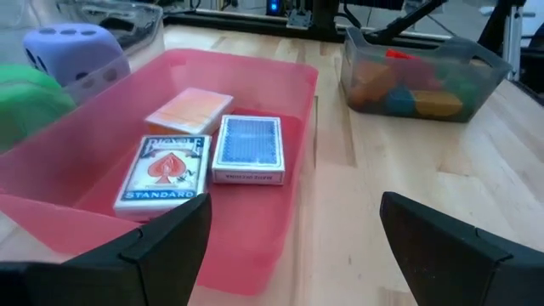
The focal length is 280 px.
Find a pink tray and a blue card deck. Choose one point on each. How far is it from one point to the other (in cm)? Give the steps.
Pink tray: at (65, 168), depth ≈ 21.2 cm
Blue card deck: at (248, 162), depth ≈ 25.4 cm
Difference across the image ≈ 13.9 cm
Depth difference = 25.4 − 21.2 = 4.2 cm
Total distance = √(difference across the image² + depth difference²) = √(13.9² + 4.2²) = 14.5 cm
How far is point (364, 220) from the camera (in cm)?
23.8
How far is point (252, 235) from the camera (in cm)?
21.8
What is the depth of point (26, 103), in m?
0.196
